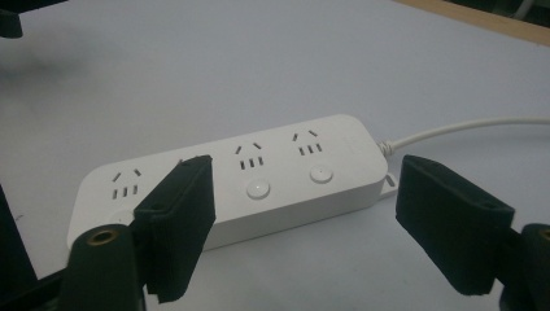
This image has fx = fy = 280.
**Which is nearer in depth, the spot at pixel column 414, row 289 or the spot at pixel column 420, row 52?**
spot at pixel column 414, row 289

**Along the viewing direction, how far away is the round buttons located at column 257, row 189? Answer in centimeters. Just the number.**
17.8

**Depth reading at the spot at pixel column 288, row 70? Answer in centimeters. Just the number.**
32.0

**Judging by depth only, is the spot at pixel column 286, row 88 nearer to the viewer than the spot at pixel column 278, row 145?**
no

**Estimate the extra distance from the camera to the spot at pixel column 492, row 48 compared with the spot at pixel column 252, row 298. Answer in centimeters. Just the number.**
17.0

